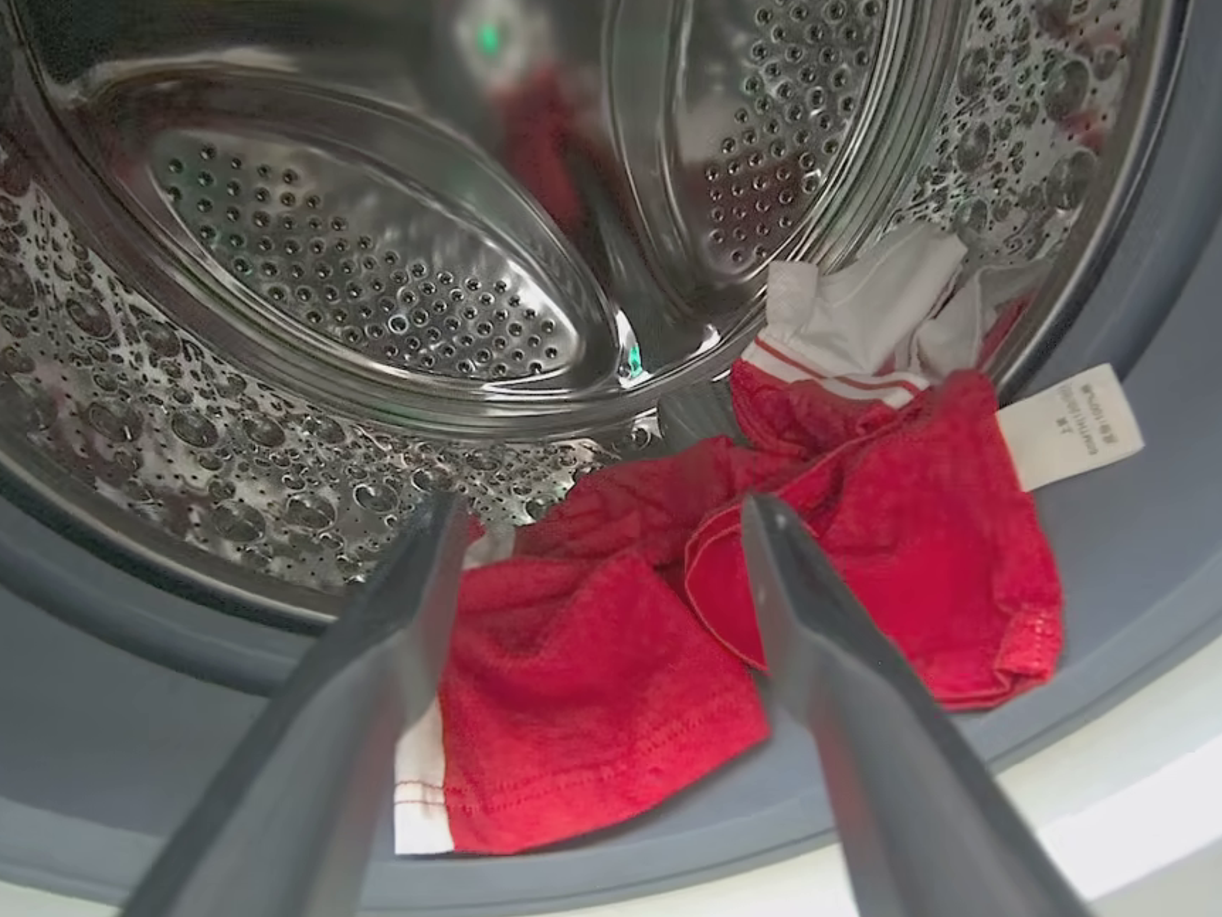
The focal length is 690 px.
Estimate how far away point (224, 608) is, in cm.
19.8
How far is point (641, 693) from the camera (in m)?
0.203
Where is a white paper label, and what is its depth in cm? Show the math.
Position in the image: (1066, 428)
Endpoints: (1011, 453), (1127, 405)
Span in pixels = √((1127 − 1011)² + (453 − 405)²) = 126 px
Actual span ≈ 3.2 cm
Depth = focal length × actual span / span in pixels = 690 × 3.2 / 126 = 17.5 cm
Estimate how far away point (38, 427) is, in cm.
17.5
